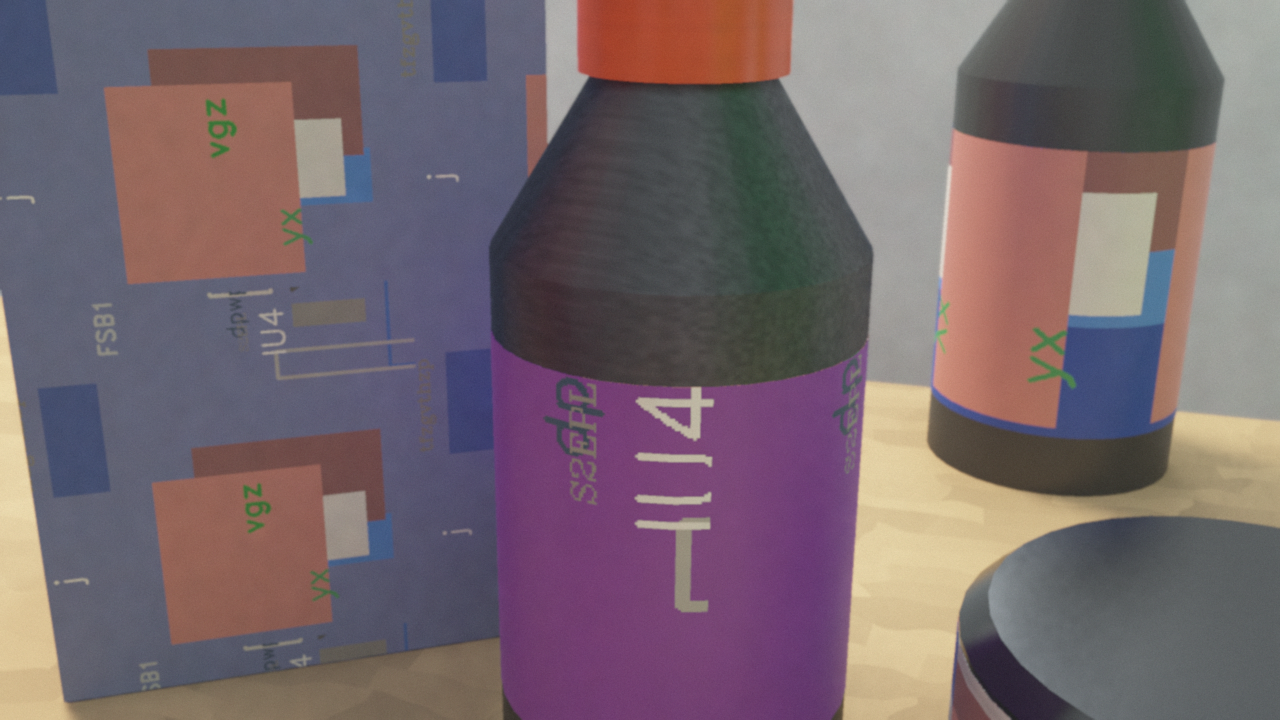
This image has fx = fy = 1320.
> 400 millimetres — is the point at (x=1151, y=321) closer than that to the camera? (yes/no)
yes
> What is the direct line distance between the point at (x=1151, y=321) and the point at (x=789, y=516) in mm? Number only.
160
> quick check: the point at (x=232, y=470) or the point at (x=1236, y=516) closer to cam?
point at (x=232, y=470)
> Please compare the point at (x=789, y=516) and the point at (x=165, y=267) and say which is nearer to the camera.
point at (x=789, y=516)
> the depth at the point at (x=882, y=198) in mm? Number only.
729
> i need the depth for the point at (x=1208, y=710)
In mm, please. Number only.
171
